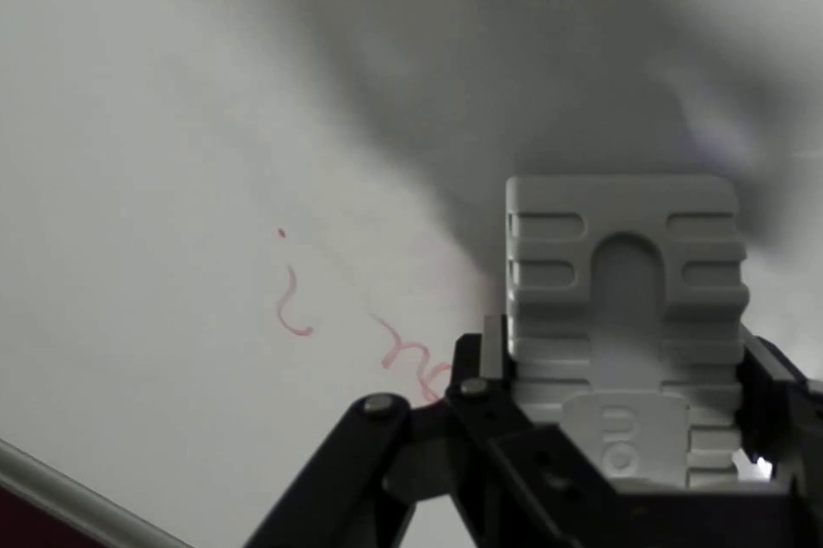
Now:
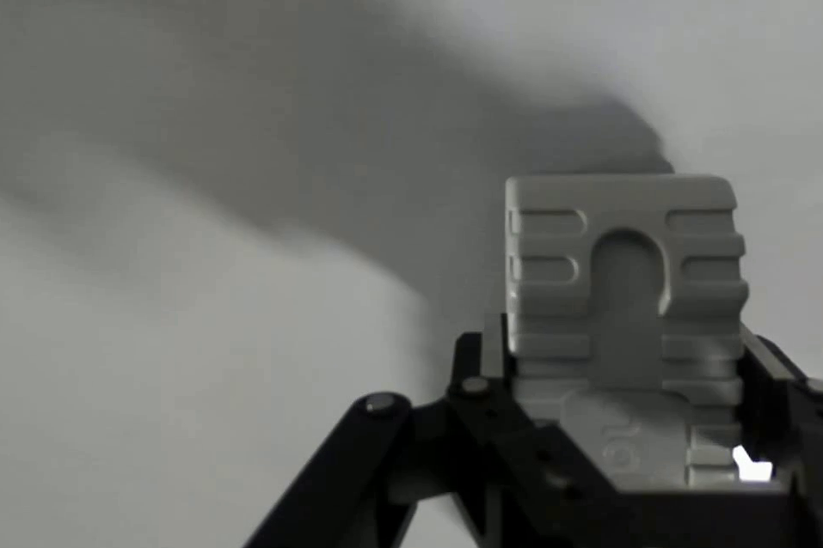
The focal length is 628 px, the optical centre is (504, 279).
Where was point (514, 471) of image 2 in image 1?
on the gripper
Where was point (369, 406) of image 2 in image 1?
on the gripper
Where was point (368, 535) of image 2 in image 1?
on the gripper
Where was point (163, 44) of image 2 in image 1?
out of view
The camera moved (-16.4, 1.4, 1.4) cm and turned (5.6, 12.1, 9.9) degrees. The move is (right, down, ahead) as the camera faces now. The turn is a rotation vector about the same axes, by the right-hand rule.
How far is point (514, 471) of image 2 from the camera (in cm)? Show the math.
Same point in image 1: it moves with the camera, so can't triangulate
Depth ≈ 9.4 cm
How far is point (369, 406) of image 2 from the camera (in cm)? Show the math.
Same point in image 1: it moves with the camera, so can't triangulate
Depth ≈ 11.9 cm
